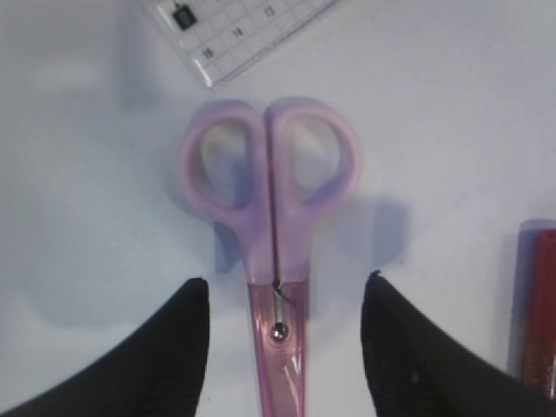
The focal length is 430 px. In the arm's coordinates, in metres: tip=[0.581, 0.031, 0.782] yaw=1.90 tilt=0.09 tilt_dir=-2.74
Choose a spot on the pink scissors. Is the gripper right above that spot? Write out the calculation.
Pink scissors: at (270, 201)
Where the gripper would land: (286, 285)
Error right in the image ≈ -0.005 m
Error up in the image ≈ 0.027 m
Image right, in the arm's axes = (cos(yaw), sin(yaw)) = (cos(1.90), sin(1.90)) = (-0.323, 0.946)
Image up, in the arm's axes = (-sin(yaw), cos(yaw)) = (-0.946, -0.323)
Move = error right * image right + error up * image up = -0.005 * (-0.323, 0.946) + 0.027 * (-0.946, -0.323) = (-0.024, -0.013) m
Target = tip + move = (0.581, 0.031) + (-0.024, -0.013) = (0.557, 0.018) m
Distance to move = sqrt((-0.024)^2 + (-0.013)^2) = 0.027 m
Lined up (within 0.02 m)? 0.027 >= 0.02, so no
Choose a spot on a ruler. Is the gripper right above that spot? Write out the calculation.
Ruler: at (239, 29)
Where the gripper would land: (286, 285)
Error right in the image ≈ -0.013 m
Error up in the image ≈ 0.074 m
Image right, in the arm's axes = (cos(yaw), sin(yaw)) = (cos(1.90), sin(1.90)) = (-0.323, 0.946)
Image up, in the arm's axes = (-sin(yaw), cos(yaw)) = (-0.946, -0.323)
Move = error right * image right + error up * image up = -0.013 * (-0.323, 0.946) + 0.074 * (-0.946, -0.323) = (-0.066, -0.036) m
Target = tip + move = (0.581, 0.031) + (-0.066, -0.036) = (0.515, -0.005) m
Distance to move = sqrt((-0.066)^2 + (-0.036)^2) = 0.075 m
Lined up (within 0.02 m)? 0.075 >= 0.02, so no
